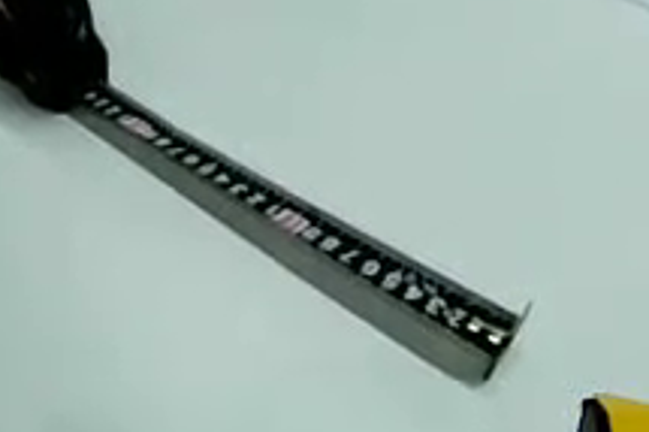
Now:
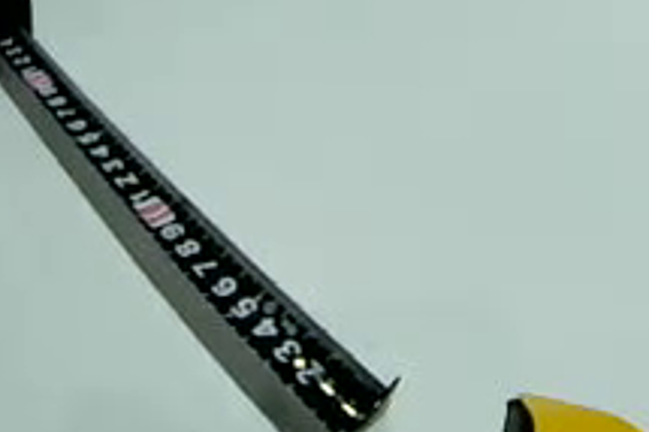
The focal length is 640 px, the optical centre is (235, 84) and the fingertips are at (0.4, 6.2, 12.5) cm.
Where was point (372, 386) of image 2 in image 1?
[508, 318]
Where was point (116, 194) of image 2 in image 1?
[251, 213]
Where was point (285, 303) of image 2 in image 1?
[422, 271]
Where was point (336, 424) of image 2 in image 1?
[487, 351]
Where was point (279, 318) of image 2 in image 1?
[420, 284]
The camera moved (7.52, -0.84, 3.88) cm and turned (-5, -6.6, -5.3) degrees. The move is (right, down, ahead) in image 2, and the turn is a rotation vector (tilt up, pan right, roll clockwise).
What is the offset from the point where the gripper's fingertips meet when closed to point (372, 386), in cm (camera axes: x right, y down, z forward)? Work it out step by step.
Same point in image 1: (508, 318)
Lens distortion: too large to triangulate
Depth ~ 16.3 cm
Right of the camera ~ 3.8 cm
Down from the camera ~ 8.5 cm
Offset = (right, down, depth) - fingertips = (3.8, 8.5, 16.3) - (0.4, 6.2, 12.5) = (3.4, 2.3, 3.8) cm
Would closing now pinch that exact spot? no
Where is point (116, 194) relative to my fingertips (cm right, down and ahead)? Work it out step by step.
Same point in image 1: (251, 213)
Lens distortion: small
With the camera's turn undone = (251, 213) rotated by (5, 6.6, 5.3) degrees = (315, 161)
Shift in x = 315 - 116 = 199 px
Pixels from centre = 315 - 235 = 80 px
Depth = (focal length * move right - pixels from centre * move ahead) / shift = (640 * 7.52 - 80 * 3.88) / 199 = (4812.8 - 310.4) / 199 = 4502.4 / 199 = 22.6 cm
Right of the camera ~ -4.3 cm
Down from the camera ~ 4.0 cm
Offset = (right, down, depth) - fingertips = (-4.3, 4.0, 22.6) - (0.4, 6.2, 12.5) = (-4.7, -2.2, 10.1) cm
Would closing now pinch that exact spot? no
